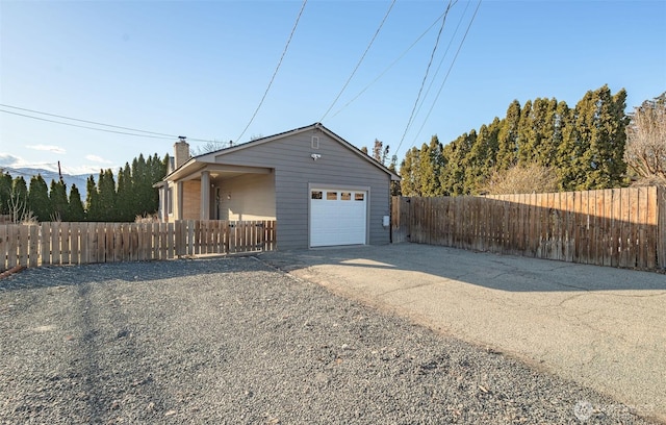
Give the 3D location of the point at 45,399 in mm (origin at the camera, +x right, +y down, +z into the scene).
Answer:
(-2064, 1340, 2289)

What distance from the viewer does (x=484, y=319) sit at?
417cm

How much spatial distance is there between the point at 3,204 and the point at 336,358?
975 inches

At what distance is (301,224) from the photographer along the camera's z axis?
10711mm

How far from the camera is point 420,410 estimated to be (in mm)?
2221

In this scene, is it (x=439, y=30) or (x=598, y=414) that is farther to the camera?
(x=439, y=30)

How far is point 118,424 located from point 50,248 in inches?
288

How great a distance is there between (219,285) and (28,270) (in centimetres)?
448

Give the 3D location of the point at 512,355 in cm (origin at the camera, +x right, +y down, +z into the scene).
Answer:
(176, 140, 312)

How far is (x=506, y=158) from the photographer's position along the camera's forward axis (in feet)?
57.1

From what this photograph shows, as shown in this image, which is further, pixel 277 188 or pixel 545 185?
pixel 545 185

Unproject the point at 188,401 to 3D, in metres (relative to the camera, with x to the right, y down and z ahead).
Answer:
(-1.04, 1.37, 2.31)

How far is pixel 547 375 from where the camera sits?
2738 millimetres

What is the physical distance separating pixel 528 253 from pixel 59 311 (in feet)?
35.5

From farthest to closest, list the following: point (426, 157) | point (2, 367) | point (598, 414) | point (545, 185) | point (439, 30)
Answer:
point (426, 157) > point (545, 185) > point (439, 30) > point (2, 367) > point (598, 414)

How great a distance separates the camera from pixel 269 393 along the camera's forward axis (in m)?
2.43

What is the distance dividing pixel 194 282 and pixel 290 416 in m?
4.52

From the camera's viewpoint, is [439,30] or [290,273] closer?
[290,273]

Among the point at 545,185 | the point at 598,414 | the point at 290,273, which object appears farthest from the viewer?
the point at 545,185

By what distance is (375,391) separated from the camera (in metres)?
2.46

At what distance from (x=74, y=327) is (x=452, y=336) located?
4.36 m

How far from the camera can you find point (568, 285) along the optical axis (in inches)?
235

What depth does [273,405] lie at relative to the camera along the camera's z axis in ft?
7.44
